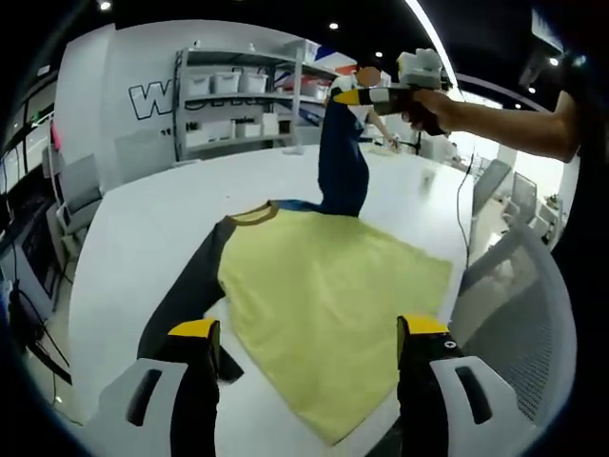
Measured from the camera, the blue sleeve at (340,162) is 0.368 m away.
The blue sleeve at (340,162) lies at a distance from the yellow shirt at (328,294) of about 0.241 m.
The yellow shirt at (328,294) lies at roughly 0.274 m from the camera.
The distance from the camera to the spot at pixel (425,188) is 0.756 m.
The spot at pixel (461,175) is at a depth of 1.240 m.
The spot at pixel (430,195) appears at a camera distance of 0.686 m.
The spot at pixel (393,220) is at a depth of 0.483 m.
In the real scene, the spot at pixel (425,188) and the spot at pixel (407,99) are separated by 0.632 m, point to point.
